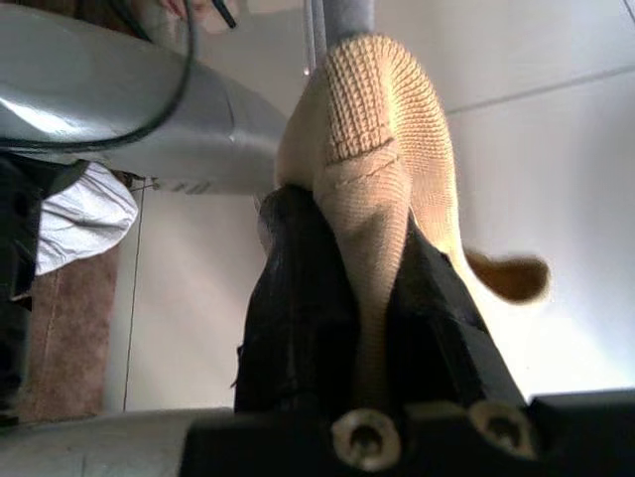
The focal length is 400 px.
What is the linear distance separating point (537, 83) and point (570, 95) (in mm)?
60

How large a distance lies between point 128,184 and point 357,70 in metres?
1.047

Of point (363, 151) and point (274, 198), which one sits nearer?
point (363, 151)

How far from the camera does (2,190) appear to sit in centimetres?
20.3

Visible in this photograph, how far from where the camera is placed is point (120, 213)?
865mm

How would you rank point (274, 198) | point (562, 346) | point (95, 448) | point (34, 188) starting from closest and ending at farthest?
point (274, 198) < point (95, 448) < point (34, 188) < point (562, 346)

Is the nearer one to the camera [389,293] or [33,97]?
[389,293]

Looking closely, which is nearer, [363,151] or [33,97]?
[363,151]

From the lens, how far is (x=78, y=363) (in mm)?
831

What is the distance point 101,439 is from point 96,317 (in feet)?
2.725

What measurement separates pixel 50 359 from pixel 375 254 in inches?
36.20

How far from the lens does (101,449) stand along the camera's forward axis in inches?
6.10

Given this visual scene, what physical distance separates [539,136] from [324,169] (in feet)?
2.459

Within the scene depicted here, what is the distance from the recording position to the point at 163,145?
24.2 centimetres

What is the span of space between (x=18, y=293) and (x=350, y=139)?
217 mm

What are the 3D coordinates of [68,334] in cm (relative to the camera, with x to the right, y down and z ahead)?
(-50.8, 20.6, 81.5)

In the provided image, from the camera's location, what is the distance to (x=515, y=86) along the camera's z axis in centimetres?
74.3

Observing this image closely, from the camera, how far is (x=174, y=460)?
163 mm

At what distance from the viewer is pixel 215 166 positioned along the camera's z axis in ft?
0.928

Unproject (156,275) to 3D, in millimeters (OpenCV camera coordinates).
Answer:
(-367, 96, 911)

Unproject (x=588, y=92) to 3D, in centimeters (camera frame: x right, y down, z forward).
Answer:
(46.8, -24.3, 68.9)

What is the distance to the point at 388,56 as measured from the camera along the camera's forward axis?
2.58 inches

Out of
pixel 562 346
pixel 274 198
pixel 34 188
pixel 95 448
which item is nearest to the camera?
pixel 274 198
